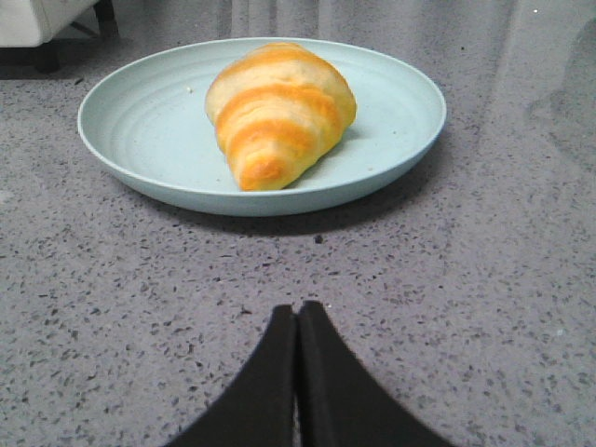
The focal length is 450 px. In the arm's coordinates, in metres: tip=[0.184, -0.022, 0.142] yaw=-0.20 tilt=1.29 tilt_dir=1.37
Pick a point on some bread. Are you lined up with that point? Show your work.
Bread: pixel (280, 111)
Going straight down, the gripper lands at: (309, 418)
Gap right in the picture: about -0.007 m
Gap up in the picture: about 0.138 m
Picture right, in the arm's axes = (cos(yaw), sin(yaw)) = (cos(-0.20), sin(-0.20)) = (0.980, -0.199)
Picture up, in the arm's axes = (-sin(yaw), cos(yaw)) = (0.199, 0.980)
Move = gap right * picture right + gap up * picture up = -0.007 * (0.980, -0.199) + 0.138 * (0.199, 0.980) = (0.021, 0.137) m
Target = tip + move = (0.184, -0.022) + (0.021, 0.137) = (0.205, 0.115) m
Distance to move = sqrt(0.021^2 + 0.137^2) = 0.139 m
Lined up (within 0.02 m)? 0.139 >= 0.02, so no
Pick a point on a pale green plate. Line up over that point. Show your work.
Pale green plate: pixel (141, 130)
Going straight down, the gripper lands at: (309, 418)
Gap right in the picture: about -0.094 m
Gap up in the picture: about 0.181 m
Picture right, in the arm's axes = (cos(yaw), sin(yaw)) = (cos(-0.20), sin(-0.20)) = (0.980, -0.199)
Picture up, in the arm's axes = (-sin(yaw), cos(yaw)) = (0.199, 0.980)
Move = gap right * picture right + gap up * picture up = -0.094 * (0.980, -0.199) + 0.181 * (0.199, 0.980) = (-0.056, 0.196) m
Target = tip + move = (0.184, -0.022) + (-0.056, 0.196) = (0.128, 0.174) m
Distance to move = sqrt((-0.056)^2 + 0.196^2) = 0.204 m
Already lined up (within 0.02 m)? 0.204 >= 0.02, so no
